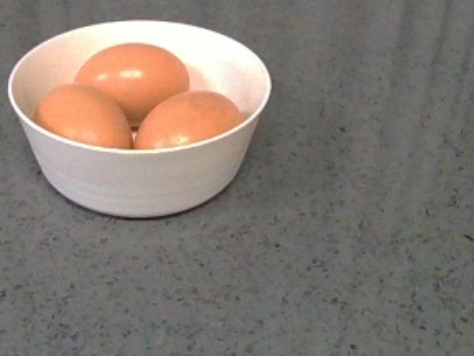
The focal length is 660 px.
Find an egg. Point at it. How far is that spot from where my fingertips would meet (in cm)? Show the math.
Where the fingertips would meet: pixel (212, 243), depth ≈ 10.0 cm
Egg: pixel (195, 116), depth ≈ 27.9 cm
Forward = object depth - fingertip depth = 27.9 - 10.0 = 17.9 cm
Right of the fingertips ≈ 0.7 cm
Down from the fingertips ≈ -1.4 cm
Distance = √(forward² + right² + down²) = √(17.9² + 0.7² + (-1.4)²) = 18.0 cm
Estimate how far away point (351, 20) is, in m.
0.472
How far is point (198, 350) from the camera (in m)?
0.228
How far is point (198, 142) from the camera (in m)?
0.255
